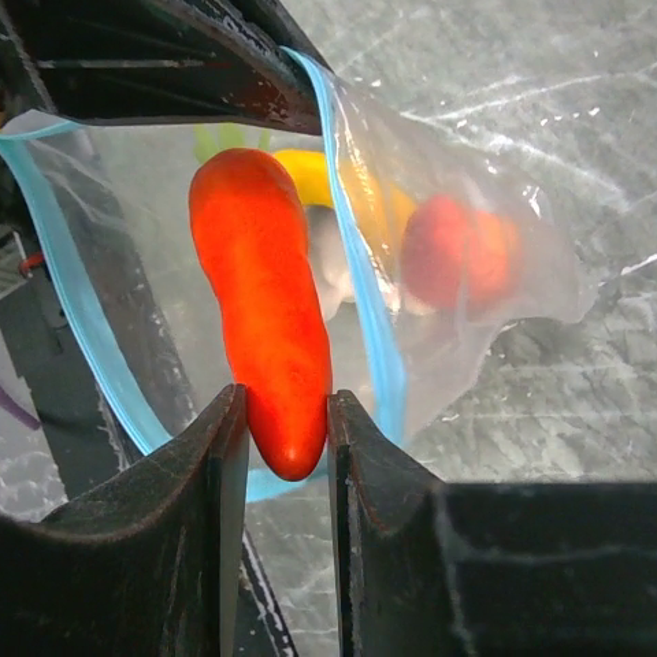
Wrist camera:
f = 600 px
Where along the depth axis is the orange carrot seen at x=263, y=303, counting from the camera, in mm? The estimated depth of the orange carrot seen at x=263, y=303 from the camera is 151 millimetres.
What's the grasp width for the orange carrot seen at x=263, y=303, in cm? The real-world width of the orange carrot seen at x=263, y=303 is close to 3 centimetres.
